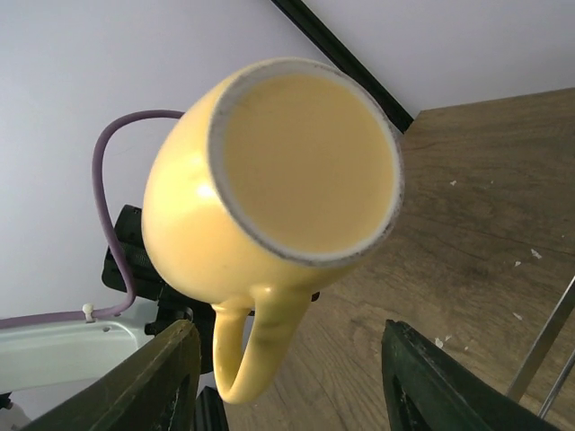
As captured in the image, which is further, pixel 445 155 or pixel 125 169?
pixel 125 169

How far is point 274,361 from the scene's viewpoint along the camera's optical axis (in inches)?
4.53

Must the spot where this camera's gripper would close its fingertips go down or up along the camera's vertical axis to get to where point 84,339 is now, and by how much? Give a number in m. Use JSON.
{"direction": "down", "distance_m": 0.074}

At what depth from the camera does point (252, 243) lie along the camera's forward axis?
81 mm

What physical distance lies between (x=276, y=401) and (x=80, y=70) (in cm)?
63.2

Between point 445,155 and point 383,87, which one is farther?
point 383,87

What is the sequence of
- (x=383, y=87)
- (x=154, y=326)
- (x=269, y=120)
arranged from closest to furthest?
(x=269, y=120)
(x=154, y=326)
(x=383, y=87)

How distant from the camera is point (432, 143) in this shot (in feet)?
2.052

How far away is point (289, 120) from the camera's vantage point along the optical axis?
0.086 m

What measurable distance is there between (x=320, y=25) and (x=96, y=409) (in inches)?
29.37

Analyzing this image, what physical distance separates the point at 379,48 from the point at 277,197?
655mm

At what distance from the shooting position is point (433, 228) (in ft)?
1.635

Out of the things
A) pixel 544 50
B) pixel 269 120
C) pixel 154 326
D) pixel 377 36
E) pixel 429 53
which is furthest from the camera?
pixel 377 36

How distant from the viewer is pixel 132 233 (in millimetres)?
280

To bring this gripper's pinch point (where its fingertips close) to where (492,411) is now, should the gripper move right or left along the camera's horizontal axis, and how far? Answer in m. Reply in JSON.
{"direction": "right", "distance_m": 0.030}

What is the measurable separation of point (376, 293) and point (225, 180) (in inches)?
18.61

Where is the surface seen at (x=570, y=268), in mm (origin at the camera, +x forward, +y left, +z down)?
(327, -268, 50)

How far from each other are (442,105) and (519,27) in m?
0.239

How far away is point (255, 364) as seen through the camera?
116mm

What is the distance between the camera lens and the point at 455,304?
1.307 ft

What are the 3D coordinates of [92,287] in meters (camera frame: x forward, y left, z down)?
(0.653, 0.362, 0.136)

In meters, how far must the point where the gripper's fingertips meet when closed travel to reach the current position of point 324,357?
0.461

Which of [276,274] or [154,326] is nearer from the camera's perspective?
[276,274]

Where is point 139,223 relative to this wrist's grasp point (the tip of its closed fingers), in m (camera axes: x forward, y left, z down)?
(0.189, 0.121, -0.028)

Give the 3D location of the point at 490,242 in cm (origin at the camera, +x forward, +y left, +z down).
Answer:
(41.0, -24.2, 3.2)

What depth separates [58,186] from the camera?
60.6 centimetres
